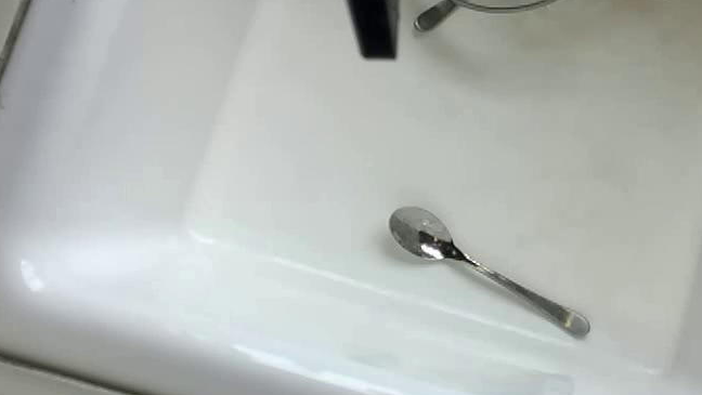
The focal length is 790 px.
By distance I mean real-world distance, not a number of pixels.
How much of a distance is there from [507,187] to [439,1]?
0.086m

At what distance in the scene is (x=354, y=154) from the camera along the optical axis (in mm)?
339

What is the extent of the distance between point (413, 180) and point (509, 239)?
0.157ft

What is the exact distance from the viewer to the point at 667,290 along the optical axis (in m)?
0.324

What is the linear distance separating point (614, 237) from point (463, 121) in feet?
0.266

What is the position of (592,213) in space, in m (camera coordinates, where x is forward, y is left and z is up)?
(0.329, -0.102, -0.007)

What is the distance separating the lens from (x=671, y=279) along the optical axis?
1.064 ft

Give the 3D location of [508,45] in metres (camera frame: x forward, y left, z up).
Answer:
(0.335, -0.068, 0.066)

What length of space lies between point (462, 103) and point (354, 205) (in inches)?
2.47

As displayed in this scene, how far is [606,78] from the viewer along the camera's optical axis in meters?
0.330

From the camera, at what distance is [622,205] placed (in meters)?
0.328

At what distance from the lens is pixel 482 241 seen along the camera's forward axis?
0.334 metres

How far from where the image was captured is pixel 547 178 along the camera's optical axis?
332 millimetres

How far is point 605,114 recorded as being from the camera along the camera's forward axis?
330 mm

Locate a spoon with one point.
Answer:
(504,279)
